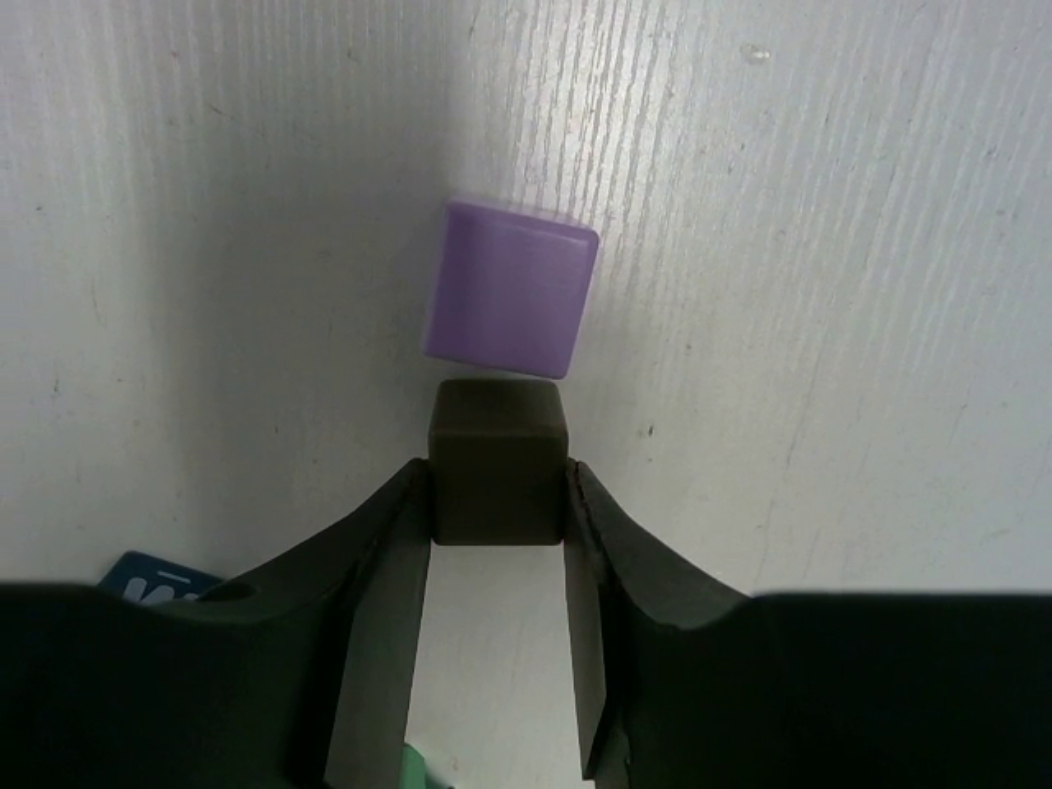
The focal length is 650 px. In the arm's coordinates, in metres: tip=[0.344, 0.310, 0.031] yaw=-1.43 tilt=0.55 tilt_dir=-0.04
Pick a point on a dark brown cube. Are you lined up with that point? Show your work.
Dark brown cube: at (498, 442)
Spot straight below the gripper: (499, 475)
Error right in the picture ≈ -0.001 m
Error up in the picture ≈ 0.014 m
Picture right, in the arm's axes = (cos(yaw), sin(yaw)) = (cos(-1.43), sin(-1.43)) = (0.140, -0.990)
Picture up, in the arm's axes = (-sin(yaw), cos(yaw)) = (0.990, 0.140)
Move = error right · picture right + error up · picture up = -0.001 · (0.140, -0.990) + 0.014 · (0.990, 0.140) = (0.014, 0.003) m
Target = tip + move = (0.344, 0.310) + (0.014, 0.003) = (0.358, 0.313) m
Length of the move = √(0.014² + 0.003²) = 0.014 m
Lined up (within 0.02 m)? 0.014 < 0.02, so yes
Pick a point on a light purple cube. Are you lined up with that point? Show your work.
Light purple cube: at (516, 272)
Spot straight below the gripper: (499, 475)
Error right in the picture ≈ 0.003 m
Error up in the picture ≈ 0.049 m
Picture right, in the arm's axes = (cos(yaw), sin(yaw)) = (cos(-1.43), sin(-1.43)) = (0.140, -0.990)
Picture up, in the arm's axes = (-sin(yaw), cos(yaw)) = (0.990, 0.140)
Move = error right · picture right + error up · picture up = 0.003 · (0.140, -0.990) + 0.049 · (0.990, 0.140) = (0.049, 0.004) m
Target = tip + move = (0.344, 0.310) + (0.049, 0.004) = (0.393, 0.314) m
Length of the move = √(0.049² + 0.004²) = 0.049 m
Lined up (within 0.02 m)? 0.049 ≥ 0.02, so no
